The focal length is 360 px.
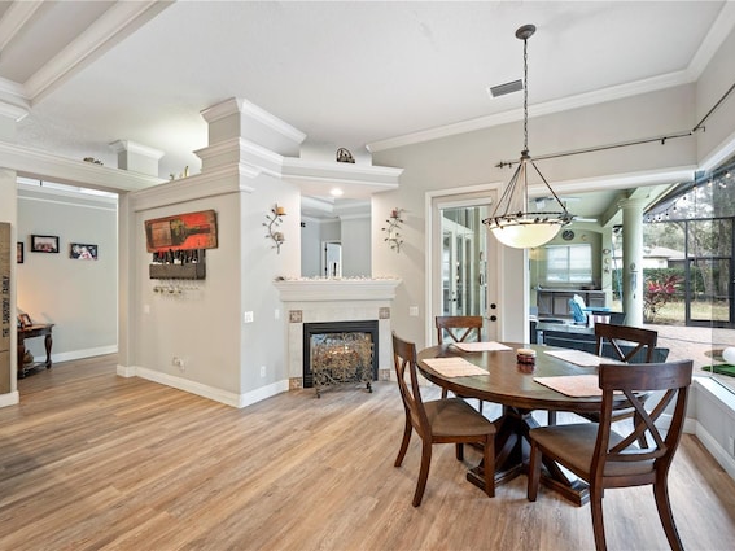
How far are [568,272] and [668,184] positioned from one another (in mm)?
7728

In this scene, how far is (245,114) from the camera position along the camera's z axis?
3715 mm

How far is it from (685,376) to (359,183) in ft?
11.8

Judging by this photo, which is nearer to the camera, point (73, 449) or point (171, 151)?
point (73, 449)

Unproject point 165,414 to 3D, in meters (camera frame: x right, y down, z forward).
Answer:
(-2.01, 1.38, 3.53)

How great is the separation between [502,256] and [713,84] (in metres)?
2.11

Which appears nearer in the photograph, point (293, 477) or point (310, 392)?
point (293, 477)

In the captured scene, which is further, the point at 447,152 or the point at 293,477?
the point at 447,152

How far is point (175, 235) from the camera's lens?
4229mm

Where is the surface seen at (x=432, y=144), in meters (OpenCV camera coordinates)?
(0.80, -1.62, 4.42)

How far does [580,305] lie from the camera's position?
24.2 feet

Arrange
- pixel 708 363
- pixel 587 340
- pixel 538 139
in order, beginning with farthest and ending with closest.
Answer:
pixel 587 340
pixel 538 139
pixel 708 363

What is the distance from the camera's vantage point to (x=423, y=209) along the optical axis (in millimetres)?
4465

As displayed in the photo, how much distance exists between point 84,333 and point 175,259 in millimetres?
3254

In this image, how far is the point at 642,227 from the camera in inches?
260

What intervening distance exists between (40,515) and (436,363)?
2531 mm

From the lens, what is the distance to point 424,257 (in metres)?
4.44

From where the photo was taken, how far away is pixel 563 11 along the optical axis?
7.96 ft

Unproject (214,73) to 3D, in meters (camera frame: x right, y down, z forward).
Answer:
(-1.34, -1.77, 3.11)

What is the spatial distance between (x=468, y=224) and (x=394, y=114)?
5.16ft

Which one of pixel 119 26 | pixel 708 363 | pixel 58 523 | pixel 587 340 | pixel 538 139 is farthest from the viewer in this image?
pixel 587 340

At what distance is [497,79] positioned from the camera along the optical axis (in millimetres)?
3249

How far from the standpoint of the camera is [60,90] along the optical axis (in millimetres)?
3300
